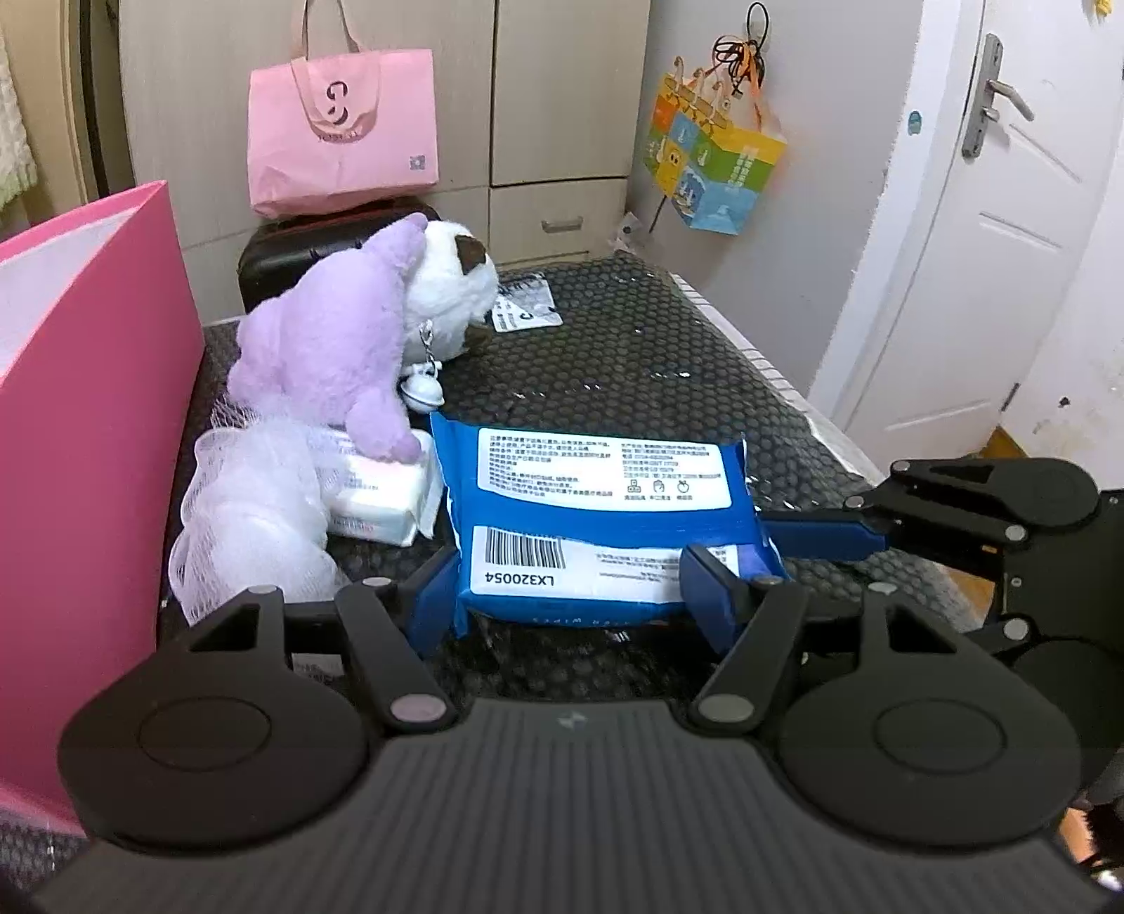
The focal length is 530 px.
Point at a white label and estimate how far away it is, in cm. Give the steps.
Position in the image: (544, 467)
Endpoints: (479, 464), (727, 482)
Span in the image = √((727 - 479)² + (482 - 464)²) = 249 px
Actual span ≈ 9.0 cm
Distance = focal length × actual span / span in the image = 530 × 9.0 / 249 = 19.2 cm
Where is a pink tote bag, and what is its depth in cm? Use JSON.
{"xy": [341, 131], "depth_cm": 67.2}
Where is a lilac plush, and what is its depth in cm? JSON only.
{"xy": [322, 347], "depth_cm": 18.4}
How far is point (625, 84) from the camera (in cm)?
94.6
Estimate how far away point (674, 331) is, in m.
0.310
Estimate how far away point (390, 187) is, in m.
0.743
